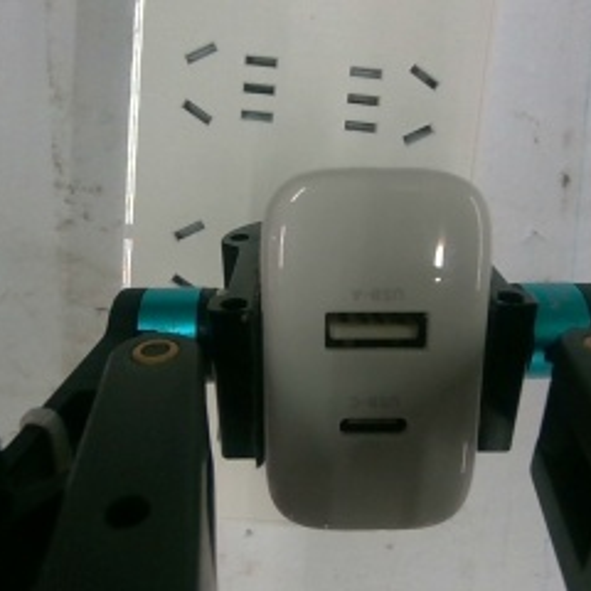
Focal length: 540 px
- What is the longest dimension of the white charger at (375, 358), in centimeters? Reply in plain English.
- The maximum extent of the white charger at (375, 358) is roughly 5.6 cm.
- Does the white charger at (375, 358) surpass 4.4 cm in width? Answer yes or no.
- No
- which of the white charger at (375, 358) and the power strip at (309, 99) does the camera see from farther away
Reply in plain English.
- Of the white charger at (375, 358) and the power strip at (309, 99), the more remote from the camera is the power strip.
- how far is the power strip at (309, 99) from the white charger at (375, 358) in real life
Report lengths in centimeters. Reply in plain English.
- Measured point to point, the white charger at (375, 358) and the power strip at (309, 99) are 7.8 cm apart.
